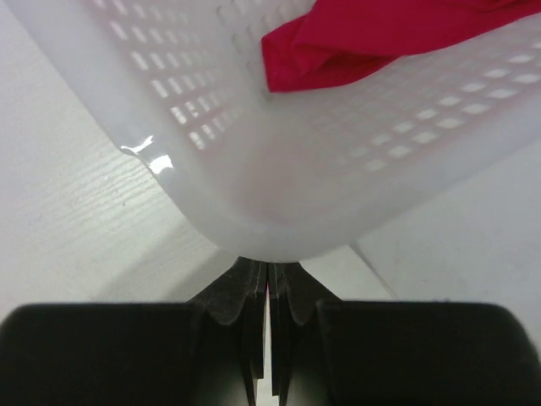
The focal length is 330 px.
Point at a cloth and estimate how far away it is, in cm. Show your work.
Location: (335, 46)
Edge pixels: (262, 50), (508, 23)
Size in the image = √((508 − 262)² + (50 − 23)²) = 247 px
Real size ≈ 12.1 cm
Depth = focal length × real size ÷ size in the image = 330 × 12.1 ÷ 247 = 16.2 cm
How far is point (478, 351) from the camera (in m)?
0.030
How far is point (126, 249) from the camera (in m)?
0.220
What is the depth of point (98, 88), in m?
0.095
